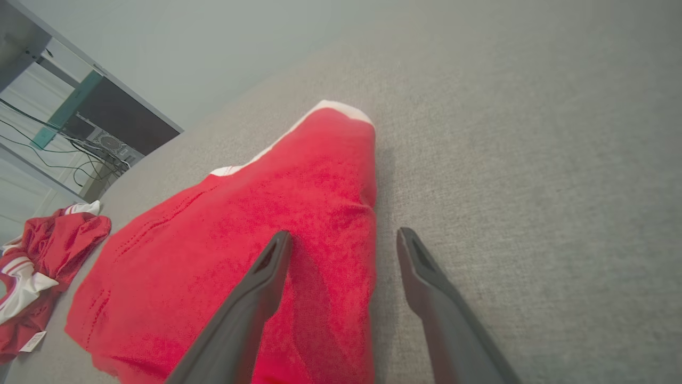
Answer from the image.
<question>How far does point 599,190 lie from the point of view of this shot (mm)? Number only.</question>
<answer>93</answer>
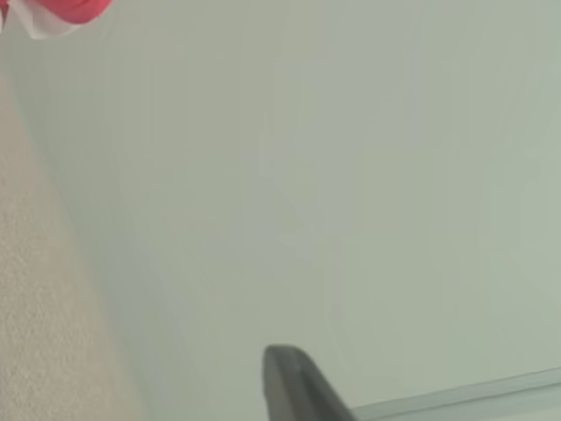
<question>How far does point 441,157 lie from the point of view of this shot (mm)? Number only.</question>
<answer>834</answer>
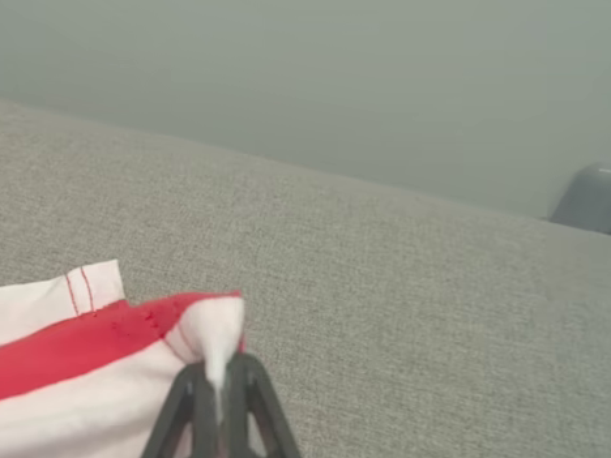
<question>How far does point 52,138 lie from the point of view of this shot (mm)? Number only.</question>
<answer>281</answer>
